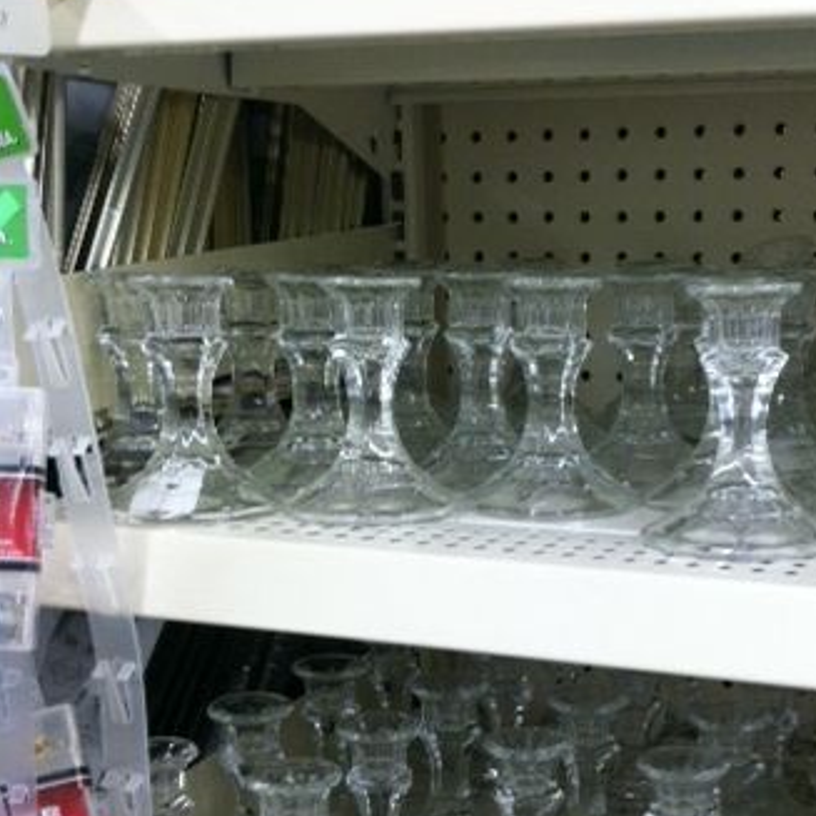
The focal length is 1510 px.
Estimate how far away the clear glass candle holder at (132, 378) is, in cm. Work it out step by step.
Edge pixels: (121, 271), (128, 481)
Actual size ≈ 14.5 cm
Apparent size = √((128 − 121)² + (481 − 271)²) = 210 px
Distance = focal length × actual size ÷ apparent size = 1510 × 14.5 ÷ 210 = 104.3 cm
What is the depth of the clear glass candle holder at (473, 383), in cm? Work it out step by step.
Edge pixels: (483, 274), (468, 495)
Actual size ≈ 15.2 cm
Apparent size = √((483 − 468)² + (495 − 274)²) = 222 px
Distance = focal length × actual size ÷ apparent size = 1510 × 15.2 ÷ 222 = 103.4 cm
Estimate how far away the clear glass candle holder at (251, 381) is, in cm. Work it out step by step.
Edge pixels: (252, 274), (251, 465)
Actual size ≈ 14.2 cm
Apparent size = √((252 − 251)² + (465 − 274)²) = 191 px
Distance = focal length × actual size ÷ apparent size = 1510 × 14.2 ÷ 191 = 112.3 cm
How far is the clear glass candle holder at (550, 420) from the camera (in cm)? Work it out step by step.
Edge pixels: (552, 276), (550, 521)
Actual size ≈ 15.8 cm
Apparent size = √((552 − 550)² + (521 − 276)²) = 245 px
Distance = focal length × actual size ÷ apparent size = 1510 × 15.8 ÷ 245 = 97.4 cm
